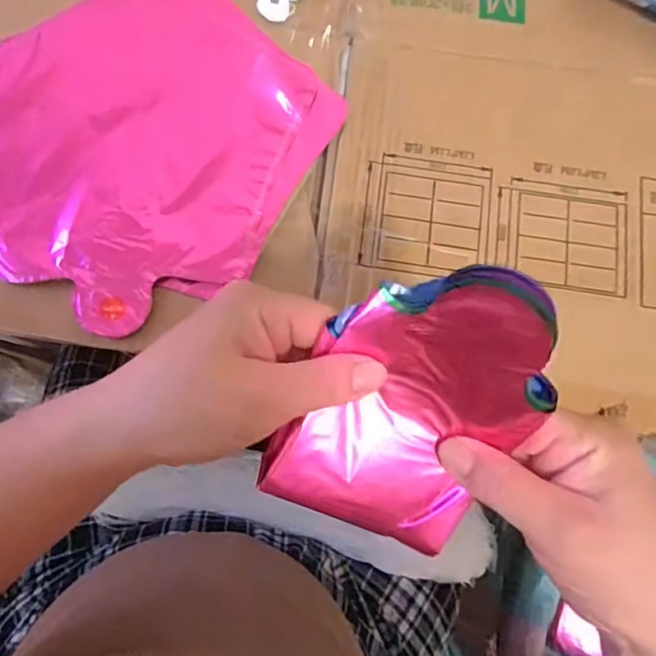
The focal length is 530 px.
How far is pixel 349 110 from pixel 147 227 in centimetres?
16.0

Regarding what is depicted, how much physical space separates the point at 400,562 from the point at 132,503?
24.4 cm

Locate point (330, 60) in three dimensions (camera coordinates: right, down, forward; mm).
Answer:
(-1, -191, 371)

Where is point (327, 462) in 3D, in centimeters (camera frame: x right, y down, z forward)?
(-0.3, 6.0, 24.6)

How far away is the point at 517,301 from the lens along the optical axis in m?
0.197

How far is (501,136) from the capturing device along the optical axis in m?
0.374

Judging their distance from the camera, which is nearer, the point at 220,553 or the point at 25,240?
the point at 25,240

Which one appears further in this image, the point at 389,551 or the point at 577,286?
the point at 389,551

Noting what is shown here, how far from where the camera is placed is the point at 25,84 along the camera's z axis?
0.337 m

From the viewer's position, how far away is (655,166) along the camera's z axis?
0.381m

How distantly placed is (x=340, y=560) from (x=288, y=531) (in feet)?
0.167

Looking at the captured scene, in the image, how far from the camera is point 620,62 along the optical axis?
1.276 ft

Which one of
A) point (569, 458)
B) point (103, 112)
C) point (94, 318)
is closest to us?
point (569, 458)

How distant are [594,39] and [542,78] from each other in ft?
0.162

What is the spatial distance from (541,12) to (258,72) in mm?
212

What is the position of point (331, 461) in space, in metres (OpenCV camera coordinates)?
(-0.001, 0.059, 0.246)

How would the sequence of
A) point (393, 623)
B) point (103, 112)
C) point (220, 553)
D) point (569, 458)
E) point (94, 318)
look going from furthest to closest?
point (393, 623)
point (220, 553)
point (103, 112)
point (94, 318)
point (569, 458)

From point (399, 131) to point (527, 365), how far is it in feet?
0.718

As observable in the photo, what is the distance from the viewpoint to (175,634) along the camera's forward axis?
322mm

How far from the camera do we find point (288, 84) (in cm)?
35.9

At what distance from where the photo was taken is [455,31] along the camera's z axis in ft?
1.274

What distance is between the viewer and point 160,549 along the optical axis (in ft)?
1.363

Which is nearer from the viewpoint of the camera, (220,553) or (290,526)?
(220,553)
